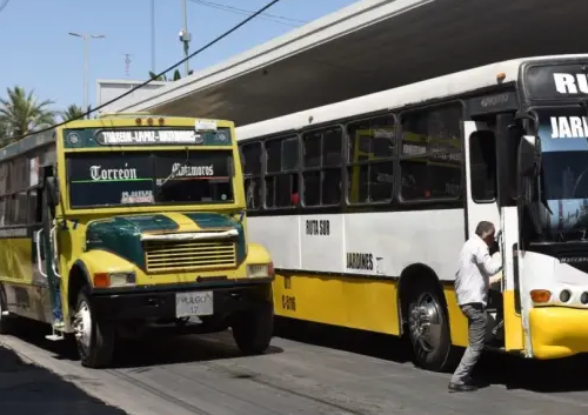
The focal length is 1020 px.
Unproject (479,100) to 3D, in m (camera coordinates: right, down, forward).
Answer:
(1.85, -1.07, 10.18)

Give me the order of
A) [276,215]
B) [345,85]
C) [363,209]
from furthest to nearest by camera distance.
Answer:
1. [345,85]
2. [276,215]
3. [363,209]

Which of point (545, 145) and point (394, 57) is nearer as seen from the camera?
point (545, 145)

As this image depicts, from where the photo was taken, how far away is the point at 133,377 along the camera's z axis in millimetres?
11463

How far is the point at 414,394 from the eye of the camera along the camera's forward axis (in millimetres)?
9829

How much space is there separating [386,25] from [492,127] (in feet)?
27.1

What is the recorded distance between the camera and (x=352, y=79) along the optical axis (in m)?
23.2

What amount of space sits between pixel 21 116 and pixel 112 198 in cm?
4967

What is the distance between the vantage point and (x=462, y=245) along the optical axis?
406 inches

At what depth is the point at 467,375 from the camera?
979cm

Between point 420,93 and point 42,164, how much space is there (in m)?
5.38

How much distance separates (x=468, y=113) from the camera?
10296 mm

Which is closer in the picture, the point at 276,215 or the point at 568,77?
the point at 568,77

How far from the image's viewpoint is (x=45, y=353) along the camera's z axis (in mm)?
14216

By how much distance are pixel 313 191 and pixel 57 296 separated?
362 centimetres

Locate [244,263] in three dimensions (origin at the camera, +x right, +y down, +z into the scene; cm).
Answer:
(-60, 68, 1222)

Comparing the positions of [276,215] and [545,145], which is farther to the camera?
[276,215]

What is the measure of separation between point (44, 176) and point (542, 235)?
6.98 m

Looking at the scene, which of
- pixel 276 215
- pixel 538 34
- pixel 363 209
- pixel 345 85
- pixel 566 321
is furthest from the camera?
pixel 345 85

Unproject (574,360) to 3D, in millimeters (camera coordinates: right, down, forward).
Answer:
(3238, 1765, 11733)

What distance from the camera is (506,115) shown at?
979 centimetres

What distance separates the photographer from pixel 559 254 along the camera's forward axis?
9196 millimetres

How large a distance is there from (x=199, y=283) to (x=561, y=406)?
4621mm
